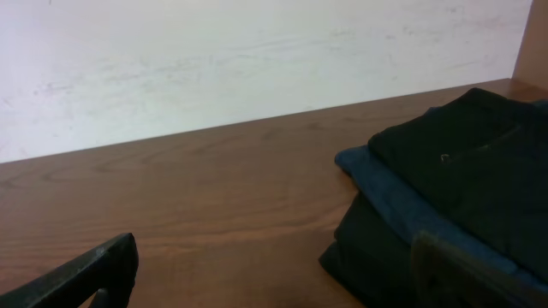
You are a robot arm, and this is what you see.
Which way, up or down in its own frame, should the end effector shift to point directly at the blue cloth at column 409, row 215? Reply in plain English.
In the gripper frame, the vertical direction toward the blue cloth at column 409, row 215 is down.
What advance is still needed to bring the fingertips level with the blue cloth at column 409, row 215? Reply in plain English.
Counting only the direction the gripper points, the blue cloth at column 409, row 215 is ahead of the jaw tips by 15.5 centimeters.
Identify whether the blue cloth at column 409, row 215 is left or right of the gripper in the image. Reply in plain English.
Compared with the jaws, the blue cloth at column 409, row 215 is off to the right.
